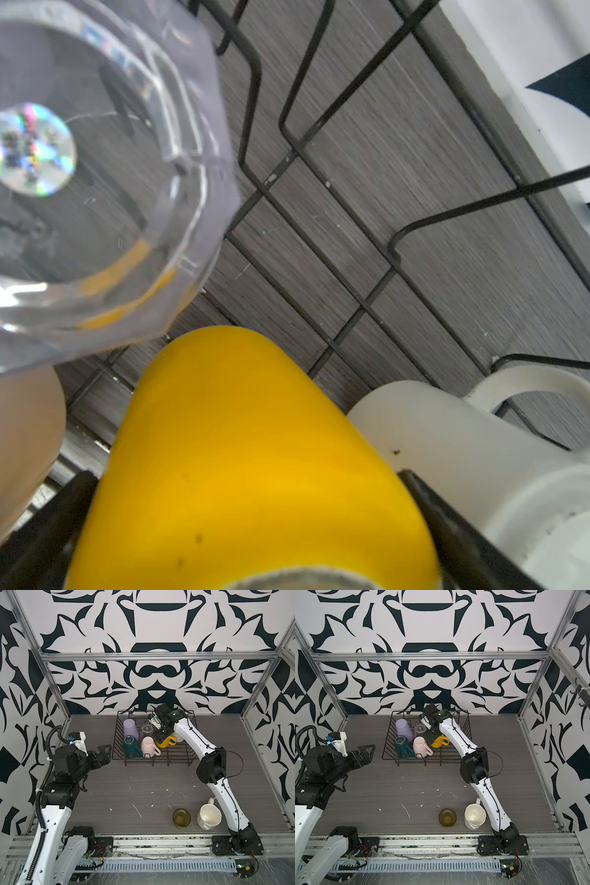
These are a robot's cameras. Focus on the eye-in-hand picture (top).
[INFO] the cream mug at pixel (511,460) along-axis distance ahead of gripper: 10 mm
[INFO] the cream mug at pixel (511,460) L/R of the jaws: right
